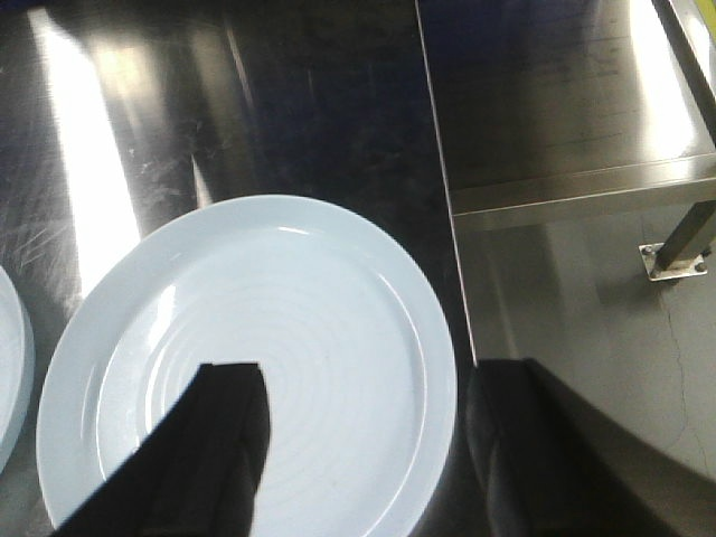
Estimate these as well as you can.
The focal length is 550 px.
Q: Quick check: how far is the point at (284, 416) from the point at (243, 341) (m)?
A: ~0.043 m.
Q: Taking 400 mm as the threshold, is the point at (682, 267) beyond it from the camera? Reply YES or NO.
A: YES.
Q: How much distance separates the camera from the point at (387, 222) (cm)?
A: ~29.0 cm.
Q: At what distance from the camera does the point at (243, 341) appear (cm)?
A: ~27.1 cm.
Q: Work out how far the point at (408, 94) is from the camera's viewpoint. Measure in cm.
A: ~32.9 cm.
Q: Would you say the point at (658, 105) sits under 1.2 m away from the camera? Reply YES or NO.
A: YES.
